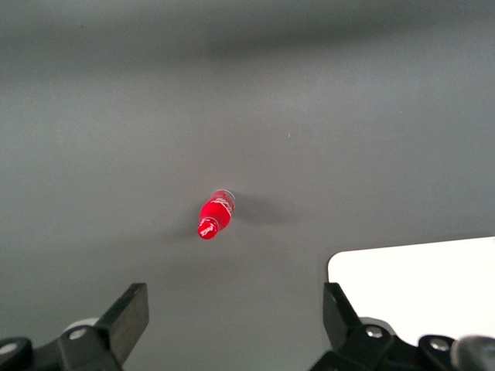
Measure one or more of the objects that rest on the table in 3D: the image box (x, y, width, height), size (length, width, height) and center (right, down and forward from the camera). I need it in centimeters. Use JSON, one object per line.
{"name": "red bottle", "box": [197, 189, 37, 51], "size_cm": [4.3, 4.3, 18.7], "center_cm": [-4.8, 3.8, 50.2]}

